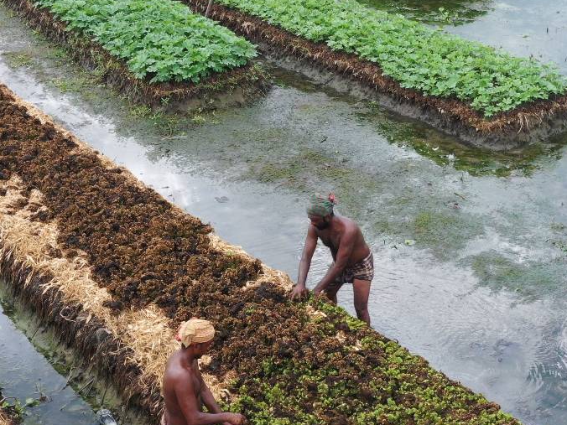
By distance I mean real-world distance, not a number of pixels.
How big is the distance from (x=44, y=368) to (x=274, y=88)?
26.3ft

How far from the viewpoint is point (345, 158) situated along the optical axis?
12.8 m

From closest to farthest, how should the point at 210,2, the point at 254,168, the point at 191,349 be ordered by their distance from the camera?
the point at 191,349, the point at 254,168, the point at 210,2

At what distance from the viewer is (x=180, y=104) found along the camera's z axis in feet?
47.2

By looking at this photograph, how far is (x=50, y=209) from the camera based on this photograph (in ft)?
34.1

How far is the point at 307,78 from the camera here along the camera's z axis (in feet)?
52.0

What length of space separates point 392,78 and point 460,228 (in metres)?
4.28

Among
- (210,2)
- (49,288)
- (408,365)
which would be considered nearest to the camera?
(408,365)

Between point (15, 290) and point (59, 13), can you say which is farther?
point (59, 13)

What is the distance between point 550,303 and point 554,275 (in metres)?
0.59

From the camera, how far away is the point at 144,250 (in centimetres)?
945

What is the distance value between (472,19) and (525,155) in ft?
21.7

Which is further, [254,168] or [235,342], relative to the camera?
[254,168]

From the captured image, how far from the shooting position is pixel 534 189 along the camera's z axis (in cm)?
1185

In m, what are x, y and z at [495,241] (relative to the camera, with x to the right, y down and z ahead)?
(2.79, 0.38, 10.69)

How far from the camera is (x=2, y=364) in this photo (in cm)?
902

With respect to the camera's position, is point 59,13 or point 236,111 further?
point 59,13

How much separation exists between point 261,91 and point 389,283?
6.22 meters

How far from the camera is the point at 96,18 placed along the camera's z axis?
16.8m

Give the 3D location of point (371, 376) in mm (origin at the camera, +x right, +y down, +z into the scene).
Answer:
(801, 1494, 7436)

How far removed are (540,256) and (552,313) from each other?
1.16 metres

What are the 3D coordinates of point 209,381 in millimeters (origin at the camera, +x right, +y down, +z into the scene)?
(-681, 1569, 7646)

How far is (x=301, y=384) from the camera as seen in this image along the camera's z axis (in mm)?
7407
